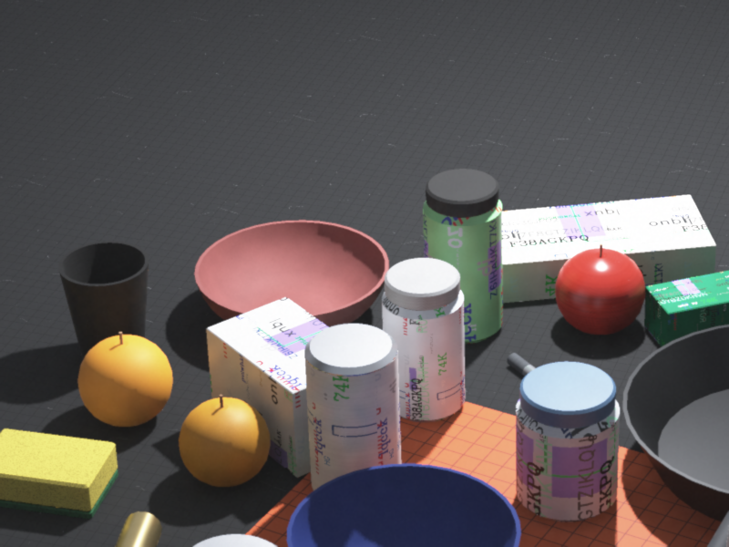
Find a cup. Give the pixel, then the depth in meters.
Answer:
[106,291], 1.812 meters

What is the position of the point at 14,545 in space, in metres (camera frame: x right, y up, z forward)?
(-0.250, -0.194, 1.662)

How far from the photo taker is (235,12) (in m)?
2.463

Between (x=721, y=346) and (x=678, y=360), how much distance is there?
0.040 m

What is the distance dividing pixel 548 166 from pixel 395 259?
0.216m

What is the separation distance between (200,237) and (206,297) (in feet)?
0.597

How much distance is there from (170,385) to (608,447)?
35.2 centimetres

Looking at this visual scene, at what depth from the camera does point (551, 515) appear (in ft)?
5.418

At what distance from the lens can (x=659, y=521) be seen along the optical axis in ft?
5.434

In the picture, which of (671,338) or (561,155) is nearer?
(671,338)

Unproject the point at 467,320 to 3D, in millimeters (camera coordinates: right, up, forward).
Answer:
(82, -37, 1858)

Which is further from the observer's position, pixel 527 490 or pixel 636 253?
pixel 636 253

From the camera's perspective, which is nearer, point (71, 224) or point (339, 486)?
point (339, 486)

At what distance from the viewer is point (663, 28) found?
94.09 inches

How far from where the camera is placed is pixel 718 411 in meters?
1.767

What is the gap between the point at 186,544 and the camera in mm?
1656

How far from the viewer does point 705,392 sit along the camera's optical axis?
1.786 meters

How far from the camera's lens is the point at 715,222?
2034mm
